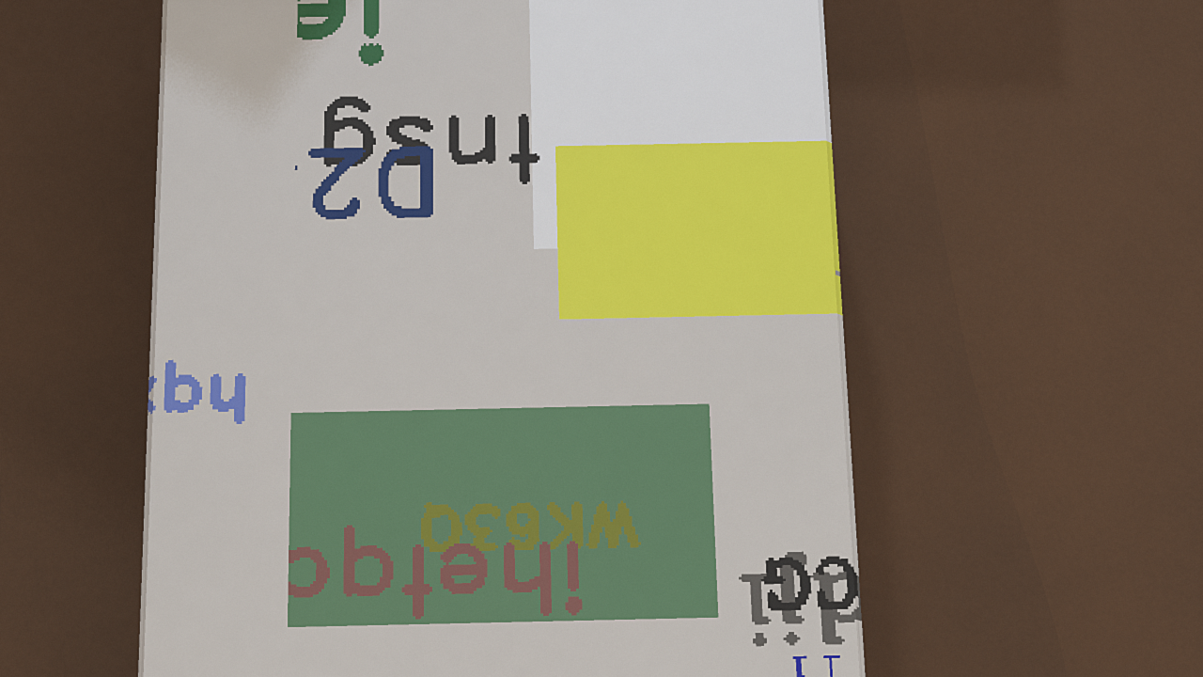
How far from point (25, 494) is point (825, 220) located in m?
0.13

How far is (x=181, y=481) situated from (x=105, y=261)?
0.217ft

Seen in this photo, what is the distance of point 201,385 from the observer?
1.237ft

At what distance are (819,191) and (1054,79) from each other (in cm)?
6.9

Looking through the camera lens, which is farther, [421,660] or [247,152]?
[247,152]

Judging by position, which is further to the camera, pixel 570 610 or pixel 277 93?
pixel 277 93

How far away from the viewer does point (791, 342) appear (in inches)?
14.97

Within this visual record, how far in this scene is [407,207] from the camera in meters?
0.39

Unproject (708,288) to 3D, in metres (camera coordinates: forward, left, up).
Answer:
(0.383, -0.015, 0.007)

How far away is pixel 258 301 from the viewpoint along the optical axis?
0.38m

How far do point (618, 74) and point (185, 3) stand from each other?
64 millimetres

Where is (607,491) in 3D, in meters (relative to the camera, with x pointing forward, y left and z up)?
(0.372, -0.001, -0.021)

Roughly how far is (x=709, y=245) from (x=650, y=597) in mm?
52

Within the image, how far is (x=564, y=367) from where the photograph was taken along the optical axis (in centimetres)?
37.9

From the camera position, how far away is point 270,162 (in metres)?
0.39

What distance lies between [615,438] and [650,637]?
1.11 inches

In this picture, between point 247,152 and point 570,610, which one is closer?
point 570,610

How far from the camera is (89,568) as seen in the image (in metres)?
0.41

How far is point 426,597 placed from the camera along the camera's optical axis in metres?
0.37

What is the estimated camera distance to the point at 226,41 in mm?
397

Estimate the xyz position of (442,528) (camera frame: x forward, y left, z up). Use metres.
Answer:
(0.370, 0.021, -0.025)
